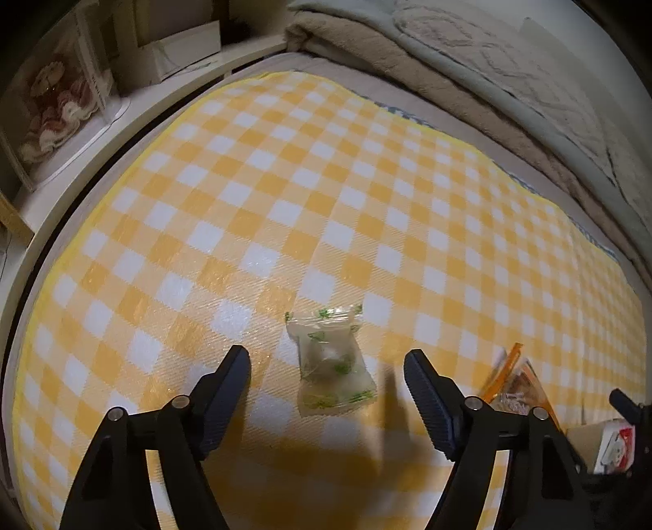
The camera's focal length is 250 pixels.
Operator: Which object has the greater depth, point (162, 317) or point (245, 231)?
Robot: point (245, 231)
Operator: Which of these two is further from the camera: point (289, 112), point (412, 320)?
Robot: point (289, 112)
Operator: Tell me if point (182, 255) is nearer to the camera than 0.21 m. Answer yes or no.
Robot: Yes
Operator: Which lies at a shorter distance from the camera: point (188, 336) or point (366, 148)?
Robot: point (188, 336)
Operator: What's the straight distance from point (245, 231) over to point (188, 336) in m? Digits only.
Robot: 0.069
